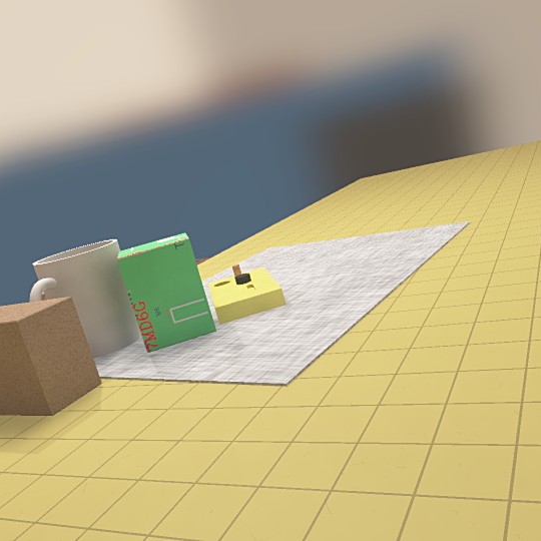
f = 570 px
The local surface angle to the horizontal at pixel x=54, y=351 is 90 deg.
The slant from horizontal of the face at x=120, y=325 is 84 deg.
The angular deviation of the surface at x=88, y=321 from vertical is 5 deg.
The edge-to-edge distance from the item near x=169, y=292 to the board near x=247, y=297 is 5 millimeters.
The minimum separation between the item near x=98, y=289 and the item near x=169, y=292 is 5 millimeters.
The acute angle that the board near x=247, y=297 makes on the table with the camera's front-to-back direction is 6 deg.
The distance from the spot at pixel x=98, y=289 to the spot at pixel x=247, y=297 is 144 millimeters.
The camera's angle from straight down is 78 deg.
